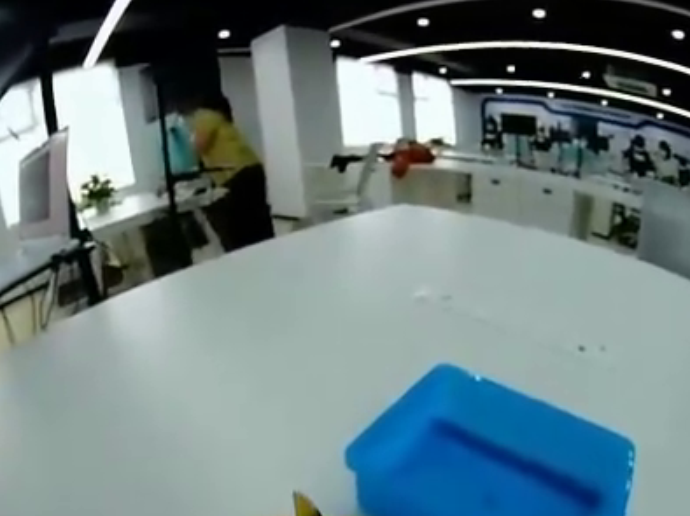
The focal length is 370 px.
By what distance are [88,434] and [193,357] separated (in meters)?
0.15

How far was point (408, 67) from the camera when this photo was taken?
5496mm

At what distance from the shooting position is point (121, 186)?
3.98 m

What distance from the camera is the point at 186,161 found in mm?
1640

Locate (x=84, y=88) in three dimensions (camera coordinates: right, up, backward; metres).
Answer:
(-2.939, 2.263, -3.334)

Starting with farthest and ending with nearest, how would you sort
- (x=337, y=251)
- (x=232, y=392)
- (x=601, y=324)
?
(x=337, y=251)
(x=601, y=324)
(x=232, y=392)

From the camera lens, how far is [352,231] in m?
0.88

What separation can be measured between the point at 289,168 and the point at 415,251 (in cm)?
376.2

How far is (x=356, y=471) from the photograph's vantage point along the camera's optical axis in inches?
7.46

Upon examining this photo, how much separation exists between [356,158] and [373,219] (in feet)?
8.88

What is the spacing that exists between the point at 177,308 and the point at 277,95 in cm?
402.4

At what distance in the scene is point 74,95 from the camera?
10.691 ft

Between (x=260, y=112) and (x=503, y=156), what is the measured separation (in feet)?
11.06

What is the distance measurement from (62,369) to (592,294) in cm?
80.3

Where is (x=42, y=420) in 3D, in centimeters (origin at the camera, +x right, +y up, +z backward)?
(-32.7, -15.7, -27.5)

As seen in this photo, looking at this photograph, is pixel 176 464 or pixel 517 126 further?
pixel 517 126

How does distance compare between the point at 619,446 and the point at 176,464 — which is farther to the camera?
the point at 176,464

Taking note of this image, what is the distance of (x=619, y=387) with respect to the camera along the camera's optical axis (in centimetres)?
30.0

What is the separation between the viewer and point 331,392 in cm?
32.4

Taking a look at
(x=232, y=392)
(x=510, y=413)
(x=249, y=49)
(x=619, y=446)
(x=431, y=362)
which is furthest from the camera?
(x=249, y=49)

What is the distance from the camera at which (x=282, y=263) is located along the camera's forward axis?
685mm

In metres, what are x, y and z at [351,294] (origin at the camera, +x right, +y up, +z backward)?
(0.009, -0.053, -0.534)

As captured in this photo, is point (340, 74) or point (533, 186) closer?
point (533, 186)
